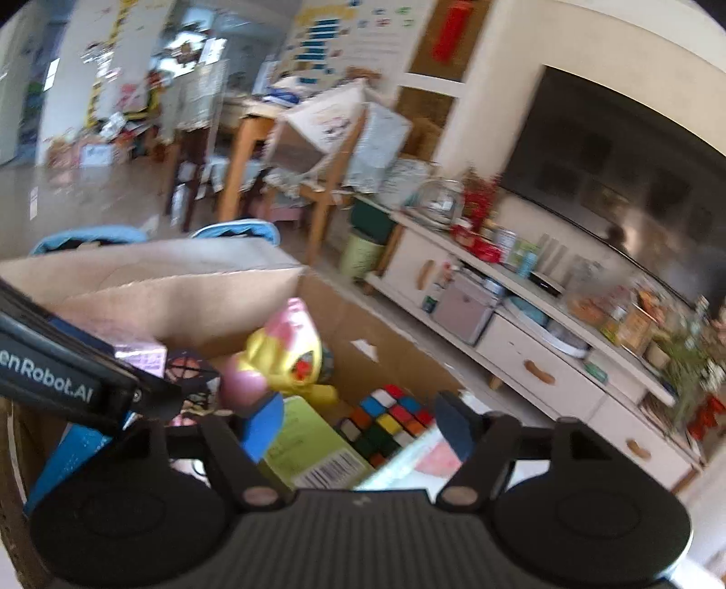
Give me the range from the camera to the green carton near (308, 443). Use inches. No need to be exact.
~7 in
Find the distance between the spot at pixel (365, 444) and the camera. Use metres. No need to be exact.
~0.22 m
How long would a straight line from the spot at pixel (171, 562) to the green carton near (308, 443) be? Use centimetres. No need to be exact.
~14 cm
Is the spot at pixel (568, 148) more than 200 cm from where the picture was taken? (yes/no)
no
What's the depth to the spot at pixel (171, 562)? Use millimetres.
~36 mm
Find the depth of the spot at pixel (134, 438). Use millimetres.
~71 mm
